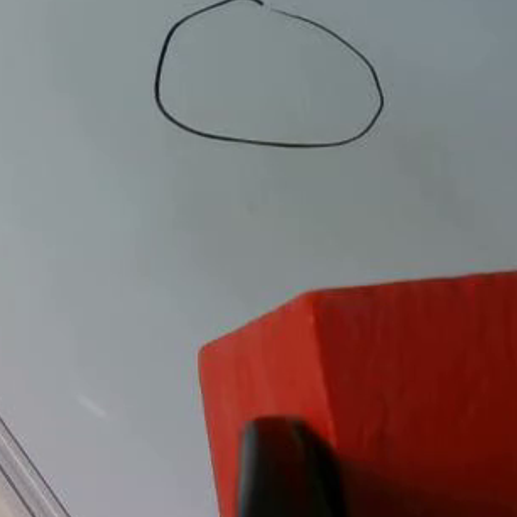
the on-screen vertical direction for getting the circle to the red cube at (472, 421) is down
With the circle as reference, camera depth of the red cube at (472, 421): closer.
